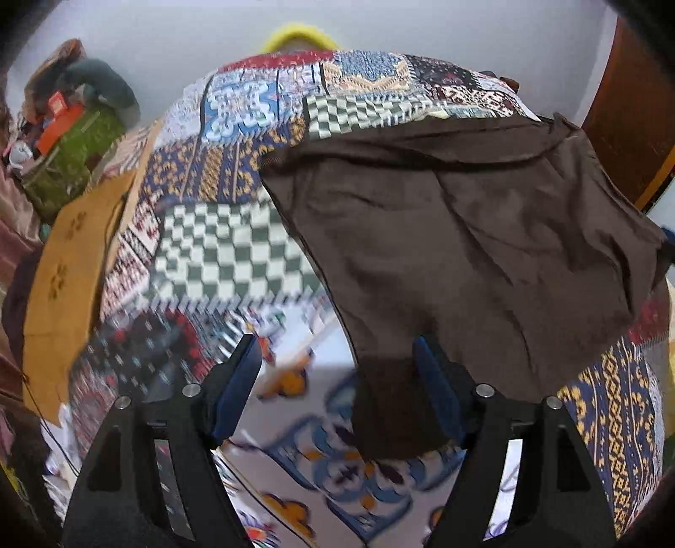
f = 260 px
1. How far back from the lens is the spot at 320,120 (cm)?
29.9 cm.
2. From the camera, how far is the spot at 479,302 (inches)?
5.3 in.
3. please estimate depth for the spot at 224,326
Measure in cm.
17.8 cm.
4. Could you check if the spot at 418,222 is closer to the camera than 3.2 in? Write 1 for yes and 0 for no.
0
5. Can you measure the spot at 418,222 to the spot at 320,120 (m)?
0.227 m.
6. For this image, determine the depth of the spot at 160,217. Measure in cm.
26.5 cm.
